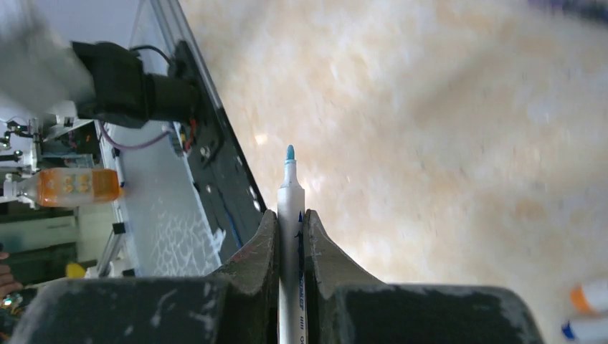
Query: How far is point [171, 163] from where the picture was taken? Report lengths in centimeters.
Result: 52.1 centimeters
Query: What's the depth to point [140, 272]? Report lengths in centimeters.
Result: 66.5 centimeters
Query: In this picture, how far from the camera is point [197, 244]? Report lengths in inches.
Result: 18.1 inches
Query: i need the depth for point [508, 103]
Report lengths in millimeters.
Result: 174 millimeters
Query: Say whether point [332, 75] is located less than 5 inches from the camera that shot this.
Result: No
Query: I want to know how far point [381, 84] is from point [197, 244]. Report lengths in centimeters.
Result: 35.8 centimeters
